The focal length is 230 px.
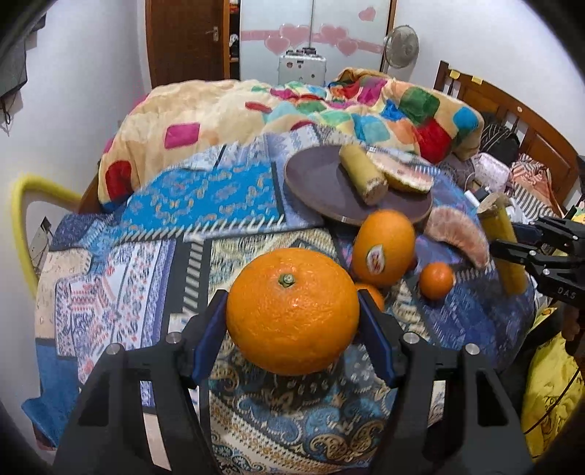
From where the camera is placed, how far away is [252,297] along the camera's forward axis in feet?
0.298

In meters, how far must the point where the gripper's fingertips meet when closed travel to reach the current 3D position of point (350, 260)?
0.092

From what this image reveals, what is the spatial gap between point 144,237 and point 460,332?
0.334 m

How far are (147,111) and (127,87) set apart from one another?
1786mm

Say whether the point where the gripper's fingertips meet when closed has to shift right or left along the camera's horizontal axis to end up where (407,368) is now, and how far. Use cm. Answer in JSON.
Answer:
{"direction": "right", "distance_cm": 3.9}

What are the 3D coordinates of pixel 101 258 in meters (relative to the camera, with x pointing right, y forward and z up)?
(-0.360, 0.304, -0.043)

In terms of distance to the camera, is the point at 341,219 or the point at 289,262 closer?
the point at 289,262

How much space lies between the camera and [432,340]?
0.144 m

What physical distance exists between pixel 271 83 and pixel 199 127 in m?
1.608

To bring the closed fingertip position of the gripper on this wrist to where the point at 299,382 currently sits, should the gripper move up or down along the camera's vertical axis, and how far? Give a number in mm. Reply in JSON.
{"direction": "down", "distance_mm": 65}

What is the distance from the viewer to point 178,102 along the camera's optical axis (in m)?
0.519

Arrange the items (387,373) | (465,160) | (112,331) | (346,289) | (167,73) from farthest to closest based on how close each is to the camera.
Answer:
1. (167,73)
2. (465,160)
3. (112,331)
4. (346,289)
5. (387,373)

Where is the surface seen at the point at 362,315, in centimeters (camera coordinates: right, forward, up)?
(3.3, 9.8, -3.8)

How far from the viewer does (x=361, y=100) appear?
813mm

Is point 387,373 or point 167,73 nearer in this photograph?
point 387,373

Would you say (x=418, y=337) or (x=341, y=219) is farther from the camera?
(x=341, y=219)

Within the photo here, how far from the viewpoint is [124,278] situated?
0.571ft

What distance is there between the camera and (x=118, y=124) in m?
1.324

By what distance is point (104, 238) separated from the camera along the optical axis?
36.0 centimetres

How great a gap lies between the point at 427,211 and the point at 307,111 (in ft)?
1.754

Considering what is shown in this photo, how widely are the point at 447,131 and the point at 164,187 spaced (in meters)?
0.745

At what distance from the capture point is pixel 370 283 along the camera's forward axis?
16.0 centimetres

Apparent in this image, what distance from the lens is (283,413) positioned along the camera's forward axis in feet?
0.367

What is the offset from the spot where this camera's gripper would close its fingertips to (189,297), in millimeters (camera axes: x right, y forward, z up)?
(-88, 41, -17)

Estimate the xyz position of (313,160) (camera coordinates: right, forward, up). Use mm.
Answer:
(29, 305, 106)

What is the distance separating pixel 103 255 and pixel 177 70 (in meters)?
2.456

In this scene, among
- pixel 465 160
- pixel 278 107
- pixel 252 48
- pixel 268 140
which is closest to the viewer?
pixel 268 140
